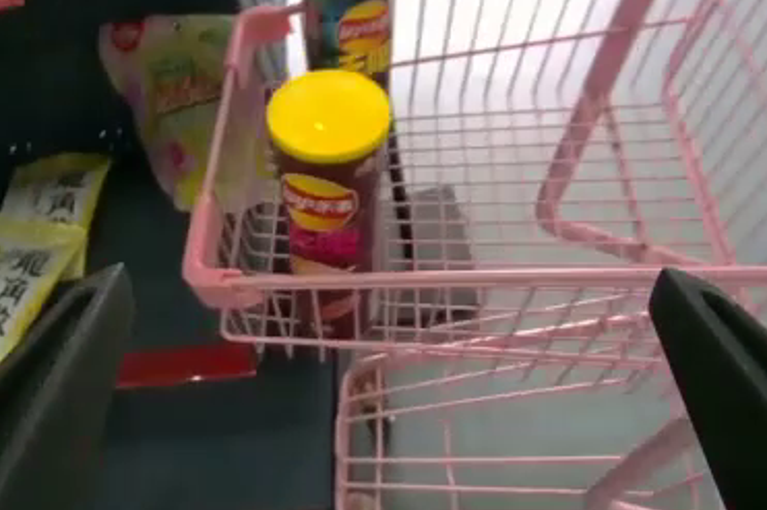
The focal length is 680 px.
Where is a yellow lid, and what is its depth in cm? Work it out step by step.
Pixel: (327, 112)
Edge pixels: (267, 116), (391, 116)
Size in the image = 391 - 267 = 124 px
Actual size: about 6.7 cm
Depth = focal length * actual size / size in the image = 680 * 6.7 / 124 = 36.7 cm
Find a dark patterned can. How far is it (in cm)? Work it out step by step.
Pixel: (350, 52)
Edge pixels: (304, 13), (389, 13)
Size in the image = 389 - 304 = 85 px
Actual size: about 6.2 cm
Depth = focal length * actual size / size in the image = 680 * 6.2 / 85 = 49.6 cm
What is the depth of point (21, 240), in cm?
76.2
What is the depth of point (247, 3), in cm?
69.7
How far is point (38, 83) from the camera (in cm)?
75.2
